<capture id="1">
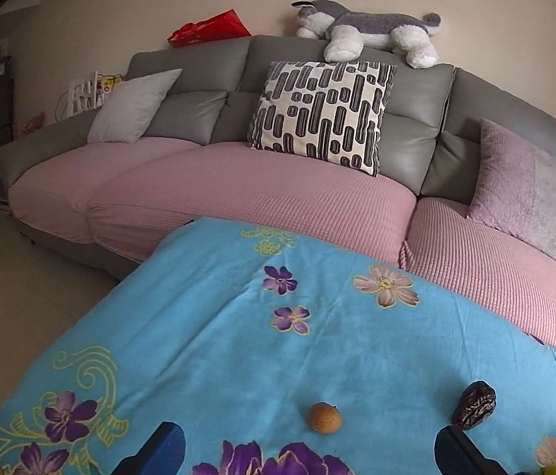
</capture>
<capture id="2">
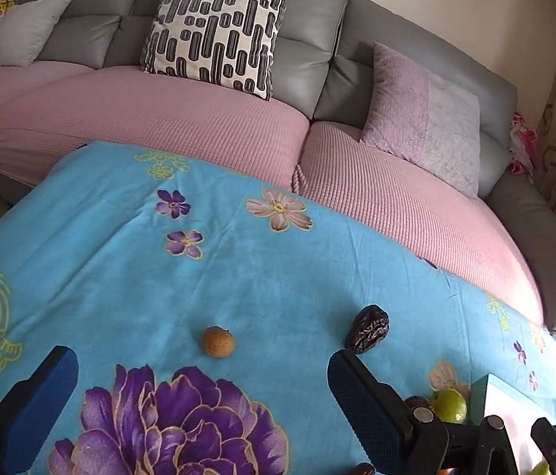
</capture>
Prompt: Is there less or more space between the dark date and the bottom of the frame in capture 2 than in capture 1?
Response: more

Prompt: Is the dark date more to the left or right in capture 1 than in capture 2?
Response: right

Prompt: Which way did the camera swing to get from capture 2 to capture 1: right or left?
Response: left

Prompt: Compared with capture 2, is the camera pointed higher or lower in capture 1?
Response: higher

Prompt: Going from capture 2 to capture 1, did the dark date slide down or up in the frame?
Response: down

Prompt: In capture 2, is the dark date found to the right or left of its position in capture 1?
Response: left

